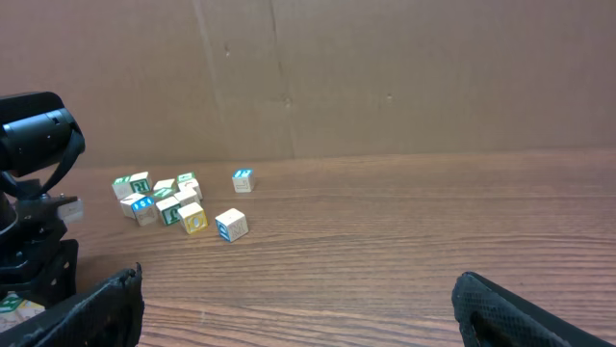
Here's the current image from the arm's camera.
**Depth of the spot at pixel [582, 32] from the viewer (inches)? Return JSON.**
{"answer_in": 18.7}

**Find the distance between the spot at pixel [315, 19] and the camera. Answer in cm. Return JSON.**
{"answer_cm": 53.5}

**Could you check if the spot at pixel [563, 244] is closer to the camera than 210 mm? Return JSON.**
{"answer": false}

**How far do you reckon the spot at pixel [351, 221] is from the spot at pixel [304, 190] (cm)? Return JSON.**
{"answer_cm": 12.0}

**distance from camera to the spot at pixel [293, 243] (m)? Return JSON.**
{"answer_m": 0.403}

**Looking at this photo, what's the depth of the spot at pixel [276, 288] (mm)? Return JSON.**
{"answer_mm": 336}

